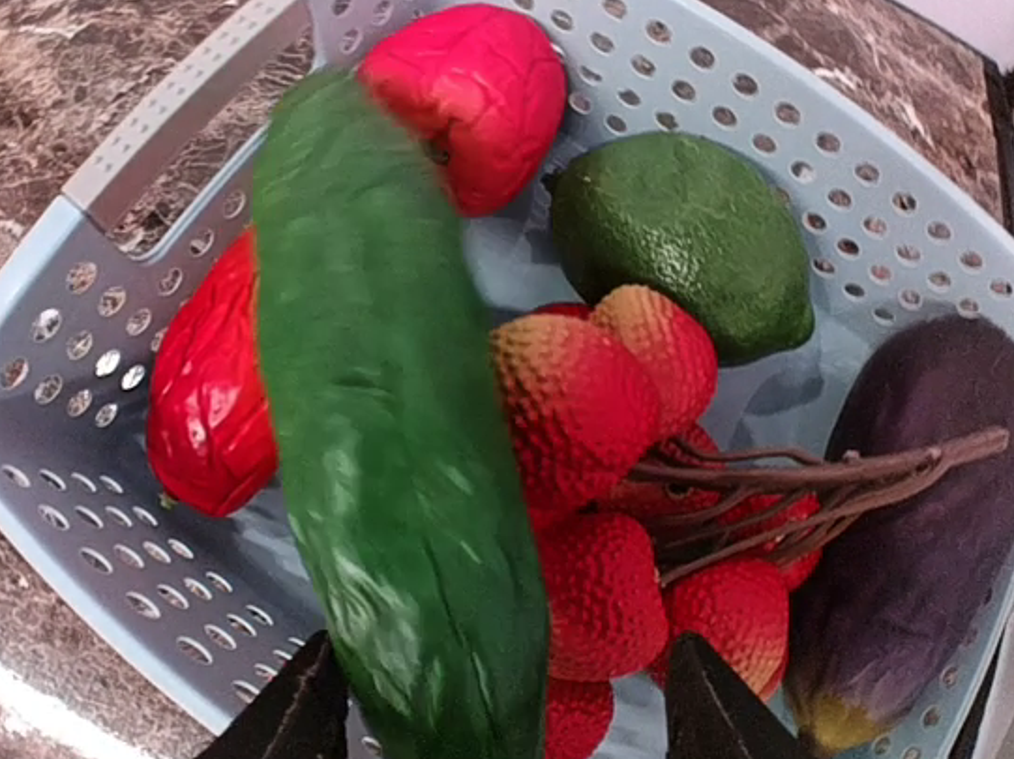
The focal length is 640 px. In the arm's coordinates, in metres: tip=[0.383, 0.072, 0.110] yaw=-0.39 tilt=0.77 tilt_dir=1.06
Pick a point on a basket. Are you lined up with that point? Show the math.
Basket: pixel (167, 132)
Where the gripper would land, going straight down: (507, 664)
Offset right in the image ~ -0.080 m
Offset up in the image ~ 0.109 m
Image right, in the arm's axes = (cos(yaw), sin(yaw)) = (cos(-0.39), sin(-0.39)) = (0.925, -0.380)
Image up, in the arm's axes = (-sin(yaw), cos(yaw)) = (0.380, 0.925)
Move = offset right * image right + offset up * image up = -0.080 * (0.925, -0.380) + 0.109 * (0.380, 0.925) = (-0.033, 0.131) m
New position = tip + move = (0.383, 0.072) + (-0.033, 0.131) = (0.350, 0.203) m
Length of the move = sqrt((-0.033)**2 + 0.131**2) = 0.135 m
Lined up (within 0.02 m)? 0.135 >= 0.02, so no
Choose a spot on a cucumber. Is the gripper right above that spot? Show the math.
Cucumber: pixel (392, 450)
Where the gripper would land, going straight down: (507, 664)
Offset right in the image ~ -0.017 m
Offset up in the image ~ 0.032 m
Image right, in the arm's axes = (cos(yaw), sin(yaw)) = (cos(-0.39), sin(-0.39)) = (0.925, -0.380)
Image up, in the arm's axes = (-sin(yaw), cos(yaw)) = (0.380, 0.925)
Move = offset right * image right + offset up * image up = -0.017 * (0.925, -0.380) + 0.032 * (0.380, 0.925) = (-0.004, 0.036) m
New position = tip + move = (0.383, 0.072) + (-0.004, 0.036) = (0.379, 0.108) m
Length of the move = sqrt((-0.004)**2 + 0.036**2) = 0.036 m
Lined up (within 0.02 m)? 0.036 >= 0.02, so no
